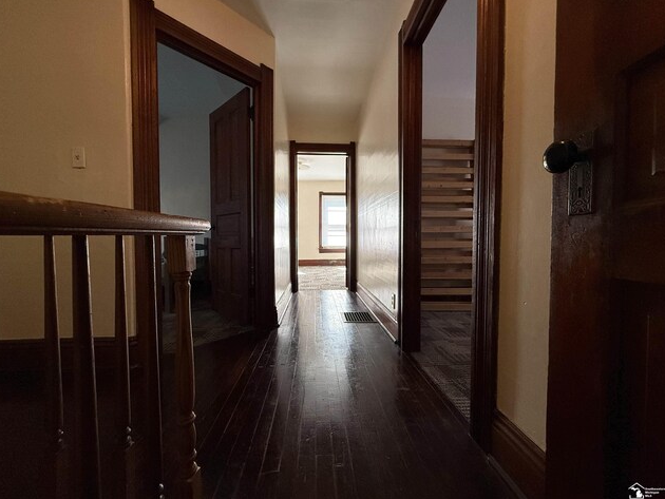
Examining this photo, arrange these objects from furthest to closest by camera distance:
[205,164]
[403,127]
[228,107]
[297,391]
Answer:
1. [205,164]
2. [228,107]
3. [403,127]
4. [297,391]

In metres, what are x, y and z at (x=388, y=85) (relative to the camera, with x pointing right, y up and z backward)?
(0.49, 1.43, -2.82)

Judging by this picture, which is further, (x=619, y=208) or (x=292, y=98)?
(x=292, y=98)

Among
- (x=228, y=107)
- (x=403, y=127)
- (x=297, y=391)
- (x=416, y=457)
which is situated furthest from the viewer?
(x=228, y=107)

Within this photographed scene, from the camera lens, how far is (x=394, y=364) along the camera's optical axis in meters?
2.04

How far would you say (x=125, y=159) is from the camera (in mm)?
1904

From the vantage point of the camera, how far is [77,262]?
57 cm

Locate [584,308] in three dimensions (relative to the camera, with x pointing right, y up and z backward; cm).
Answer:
(44, -10, -57)

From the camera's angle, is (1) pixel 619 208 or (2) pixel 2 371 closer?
(1) pixel 619 208

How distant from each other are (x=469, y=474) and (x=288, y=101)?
14.2 feet

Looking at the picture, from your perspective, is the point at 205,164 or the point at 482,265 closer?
the point at 482,265

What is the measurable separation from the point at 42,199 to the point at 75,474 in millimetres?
528

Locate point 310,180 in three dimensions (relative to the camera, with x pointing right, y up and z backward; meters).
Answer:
(-0.67, 2.11, -9.93)

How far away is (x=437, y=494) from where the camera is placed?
3.28ft

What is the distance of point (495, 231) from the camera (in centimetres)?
112

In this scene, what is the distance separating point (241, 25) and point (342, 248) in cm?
793

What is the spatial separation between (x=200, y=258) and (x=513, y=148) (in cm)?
382

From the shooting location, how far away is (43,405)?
60.9 inches

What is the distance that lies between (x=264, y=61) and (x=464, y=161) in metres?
2.36

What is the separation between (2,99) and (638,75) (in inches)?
108

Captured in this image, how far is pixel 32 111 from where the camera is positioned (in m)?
1.85

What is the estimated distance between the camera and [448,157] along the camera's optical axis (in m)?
3.62

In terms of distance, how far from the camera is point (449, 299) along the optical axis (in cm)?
354
